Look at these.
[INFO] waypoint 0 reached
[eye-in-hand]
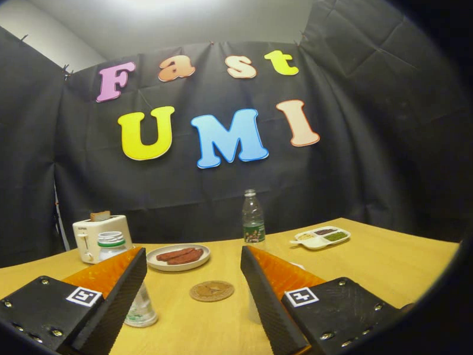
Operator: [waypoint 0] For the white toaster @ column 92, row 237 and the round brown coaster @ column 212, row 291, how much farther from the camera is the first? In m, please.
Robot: 0.104m
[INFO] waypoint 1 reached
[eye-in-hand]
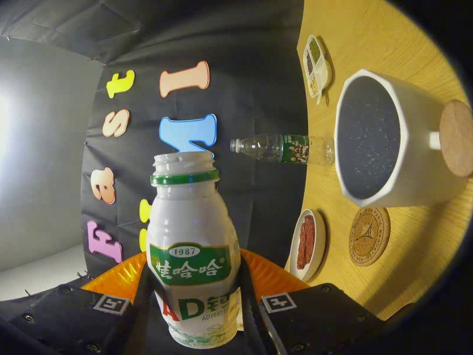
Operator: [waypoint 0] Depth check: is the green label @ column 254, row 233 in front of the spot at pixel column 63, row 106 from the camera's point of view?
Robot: yes
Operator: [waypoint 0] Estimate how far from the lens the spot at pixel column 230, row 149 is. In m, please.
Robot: 0.897m
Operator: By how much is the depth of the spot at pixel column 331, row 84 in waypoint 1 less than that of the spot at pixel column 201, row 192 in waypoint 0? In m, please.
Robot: 0.529m
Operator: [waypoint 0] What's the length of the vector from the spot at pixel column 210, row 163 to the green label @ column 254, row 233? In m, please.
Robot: 0.498m
